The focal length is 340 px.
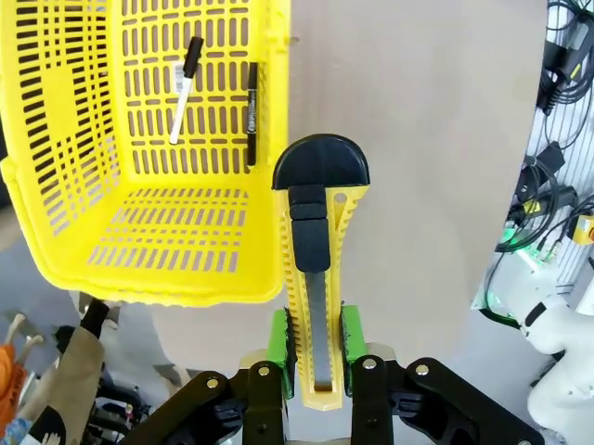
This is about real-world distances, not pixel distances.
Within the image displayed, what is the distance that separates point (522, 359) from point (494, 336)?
63.5 cm

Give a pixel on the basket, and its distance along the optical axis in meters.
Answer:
[138,223], 0.362 meters

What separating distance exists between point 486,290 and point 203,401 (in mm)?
806

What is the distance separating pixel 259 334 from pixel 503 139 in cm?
52.0

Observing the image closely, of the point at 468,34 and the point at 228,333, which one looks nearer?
the point at 468,34

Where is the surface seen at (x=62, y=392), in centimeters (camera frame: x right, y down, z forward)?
(-109.0, 79.0, 115.9)

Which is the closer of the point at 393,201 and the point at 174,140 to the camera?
the point at 174,140

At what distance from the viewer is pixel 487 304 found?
738 millimetres

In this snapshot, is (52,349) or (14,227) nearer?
(14,227)

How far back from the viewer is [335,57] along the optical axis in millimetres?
362

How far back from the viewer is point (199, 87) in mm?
371

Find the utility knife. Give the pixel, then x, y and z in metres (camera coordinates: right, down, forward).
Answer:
[316,277], at (0.008, 0.020, 0.127)

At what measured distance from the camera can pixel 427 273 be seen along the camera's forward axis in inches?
20.66

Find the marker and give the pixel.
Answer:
[184,88]

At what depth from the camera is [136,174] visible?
424 mm

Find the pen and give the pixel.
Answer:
(251,111)

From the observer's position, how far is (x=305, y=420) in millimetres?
2385

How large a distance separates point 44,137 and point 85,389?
5.213 feet

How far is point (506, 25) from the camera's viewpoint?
32.7 centimetres

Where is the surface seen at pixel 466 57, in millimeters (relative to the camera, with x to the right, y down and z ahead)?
(220, -215, 355)

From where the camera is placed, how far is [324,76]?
1.228 feet
